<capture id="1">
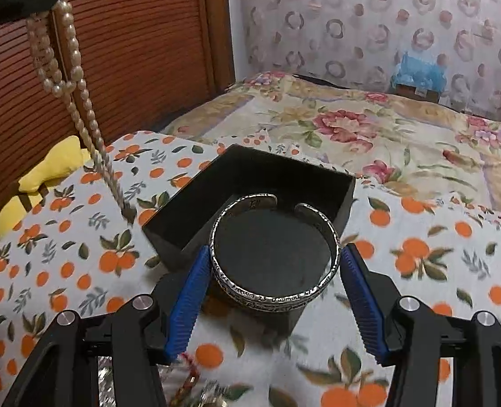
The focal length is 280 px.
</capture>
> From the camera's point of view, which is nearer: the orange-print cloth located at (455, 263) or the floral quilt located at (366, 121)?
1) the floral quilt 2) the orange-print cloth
2
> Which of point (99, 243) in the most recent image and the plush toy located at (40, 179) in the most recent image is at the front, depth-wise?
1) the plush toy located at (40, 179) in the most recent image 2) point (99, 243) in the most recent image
2
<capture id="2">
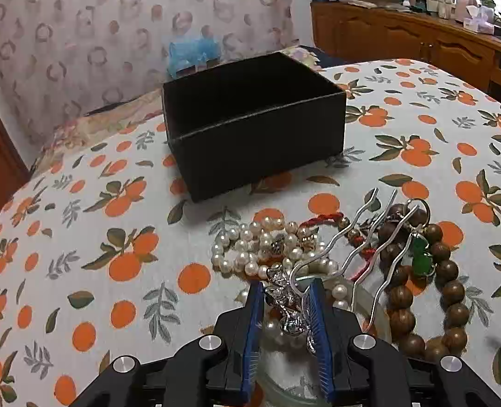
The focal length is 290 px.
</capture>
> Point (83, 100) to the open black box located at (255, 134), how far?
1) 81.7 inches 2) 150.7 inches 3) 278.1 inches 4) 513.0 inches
1
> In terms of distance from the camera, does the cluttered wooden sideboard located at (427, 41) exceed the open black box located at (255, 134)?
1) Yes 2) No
1
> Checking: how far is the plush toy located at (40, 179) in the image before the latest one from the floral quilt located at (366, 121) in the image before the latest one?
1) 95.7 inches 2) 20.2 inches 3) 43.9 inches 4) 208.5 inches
3
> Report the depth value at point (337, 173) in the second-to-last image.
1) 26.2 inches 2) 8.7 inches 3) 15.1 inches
2
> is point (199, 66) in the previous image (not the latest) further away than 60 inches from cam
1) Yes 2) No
2
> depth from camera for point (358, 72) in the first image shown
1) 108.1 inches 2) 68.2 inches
2
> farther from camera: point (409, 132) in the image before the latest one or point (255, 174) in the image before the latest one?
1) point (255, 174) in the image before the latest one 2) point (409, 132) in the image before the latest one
2
